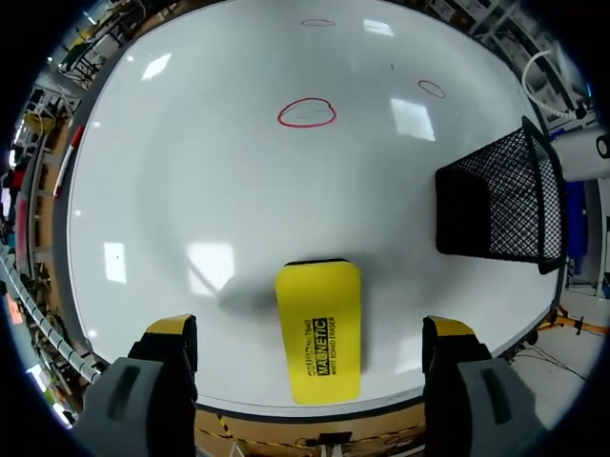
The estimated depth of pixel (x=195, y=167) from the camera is 13.5 centimetres.
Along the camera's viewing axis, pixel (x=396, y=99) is 14.1 centimetres out.
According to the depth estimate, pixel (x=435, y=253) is 14.0 centimetres from the camera.
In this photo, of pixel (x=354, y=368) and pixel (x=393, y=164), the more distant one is pixel (x=393, y=164).
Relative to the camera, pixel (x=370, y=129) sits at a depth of 14.0 centimetres.
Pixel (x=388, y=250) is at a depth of 13.9 centimetres.
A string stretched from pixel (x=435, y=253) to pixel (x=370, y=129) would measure 11.3 centimetres.
